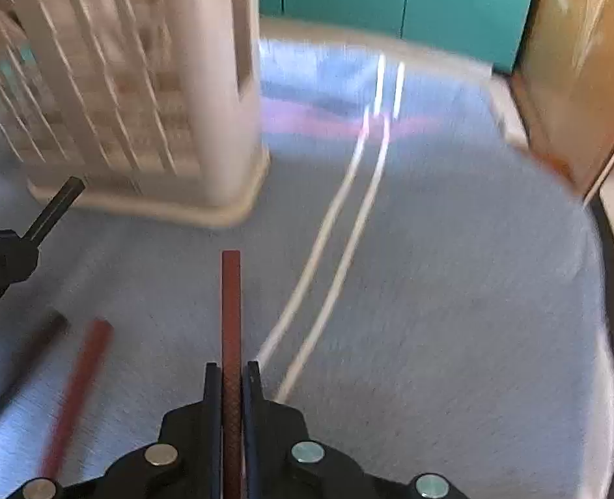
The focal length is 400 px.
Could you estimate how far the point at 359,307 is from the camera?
154 millimetres

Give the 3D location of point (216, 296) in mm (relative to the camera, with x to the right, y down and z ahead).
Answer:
(-36, 19, 158)

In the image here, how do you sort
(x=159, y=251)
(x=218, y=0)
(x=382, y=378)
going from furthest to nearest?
(x=159, y=251) → (x=382, y=378) → (x=218, y=0)

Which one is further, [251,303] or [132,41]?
[251,303]

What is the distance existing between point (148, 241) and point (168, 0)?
0.108 metres

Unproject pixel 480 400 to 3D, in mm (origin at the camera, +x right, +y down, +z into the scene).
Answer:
(66, 53, 131)

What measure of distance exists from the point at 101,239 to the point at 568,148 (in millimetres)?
1047

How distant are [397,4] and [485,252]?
1.336m

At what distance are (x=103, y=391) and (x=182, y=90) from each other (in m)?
0.114

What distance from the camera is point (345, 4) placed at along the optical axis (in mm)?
1213

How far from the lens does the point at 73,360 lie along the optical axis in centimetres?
13.4

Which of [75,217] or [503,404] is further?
[75,217]

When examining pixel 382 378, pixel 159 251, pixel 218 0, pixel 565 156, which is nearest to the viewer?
pixel 218 0

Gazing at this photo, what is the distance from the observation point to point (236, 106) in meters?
0.151

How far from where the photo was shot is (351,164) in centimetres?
20.5

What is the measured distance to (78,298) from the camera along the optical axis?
0.151m

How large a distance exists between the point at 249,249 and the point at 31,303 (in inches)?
4.06

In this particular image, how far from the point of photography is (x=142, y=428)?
12.2 centimetres

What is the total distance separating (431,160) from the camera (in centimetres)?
19.3

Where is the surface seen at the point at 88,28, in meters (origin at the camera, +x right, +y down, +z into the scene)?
(-0.071, -0.078, 0.108)

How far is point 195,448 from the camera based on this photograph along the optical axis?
8.3 centimetres

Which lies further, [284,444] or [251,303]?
[251,303]

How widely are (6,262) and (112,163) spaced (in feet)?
0.227
